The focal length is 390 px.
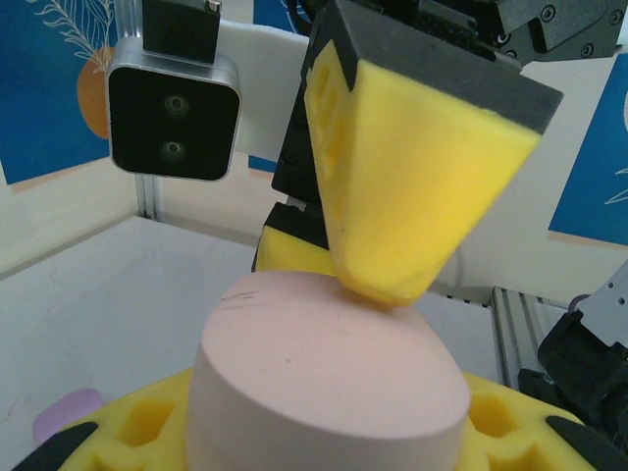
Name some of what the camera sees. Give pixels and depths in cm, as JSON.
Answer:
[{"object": "case", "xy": [324, 373], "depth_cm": 5.3}]

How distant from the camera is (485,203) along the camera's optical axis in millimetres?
66

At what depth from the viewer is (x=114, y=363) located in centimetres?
44.8

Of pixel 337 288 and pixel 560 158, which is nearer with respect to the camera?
pixel 337 288

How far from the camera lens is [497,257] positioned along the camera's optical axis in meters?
0.670

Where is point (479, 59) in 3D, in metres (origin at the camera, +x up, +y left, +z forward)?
(0.039, -0.037, 0.086)

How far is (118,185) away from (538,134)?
84.2 centimetres

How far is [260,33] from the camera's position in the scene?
0.133 metres

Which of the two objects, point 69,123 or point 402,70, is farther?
point 69,123

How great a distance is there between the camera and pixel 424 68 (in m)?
0.071

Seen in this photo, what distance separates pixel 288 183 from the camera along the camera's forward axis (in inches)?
5.60

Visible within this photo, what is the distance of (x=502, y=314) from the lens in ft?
2.020

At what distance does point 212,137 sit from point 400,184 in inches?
3.64

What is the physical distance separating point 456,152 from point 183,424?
0.063 metres

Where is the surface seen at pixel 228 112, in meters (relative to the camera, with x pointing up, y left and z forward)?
(0.041, 0.030, 0.132)

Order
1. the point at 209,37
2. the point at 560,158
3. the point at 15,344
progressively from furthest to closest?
the point at 560,158 > the point at 15,344 > the point at 209,37

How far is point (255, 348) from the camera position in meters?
0.055

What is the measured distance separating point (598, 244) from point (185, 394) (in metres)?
0.717
